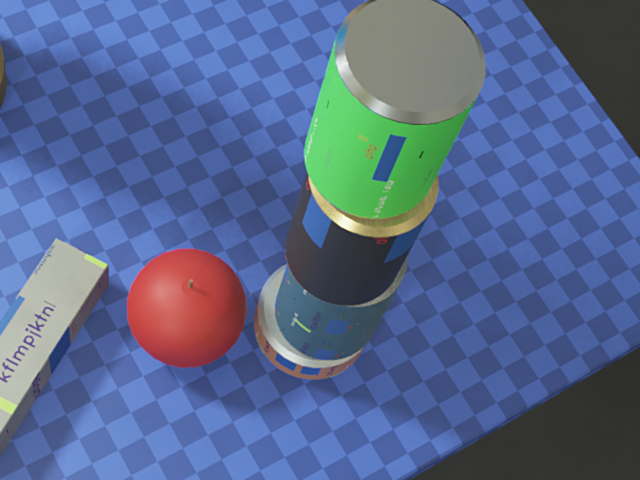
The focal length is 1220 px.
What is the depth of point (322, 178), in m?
0.65
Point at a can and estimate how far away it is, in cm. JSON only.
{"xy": [392, 105], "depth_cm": 56.5}
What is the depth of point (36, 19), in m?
0.98
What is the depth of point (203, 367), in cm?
88.1
